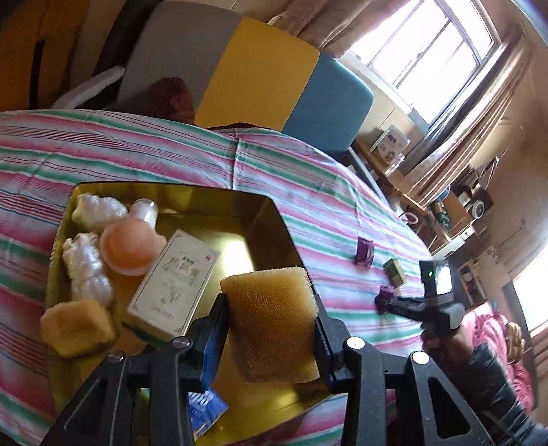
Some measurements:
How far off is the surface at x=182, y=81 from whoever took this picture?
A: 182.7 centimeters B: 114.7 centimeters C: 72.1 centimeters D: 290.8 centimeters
C
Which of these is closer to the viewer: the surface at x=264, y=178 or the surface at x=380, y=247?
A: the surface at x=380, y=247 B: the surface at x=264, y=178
B
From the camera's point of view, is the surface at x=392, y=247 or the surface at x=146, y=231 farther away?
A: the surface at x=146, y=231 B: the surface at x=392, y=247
B
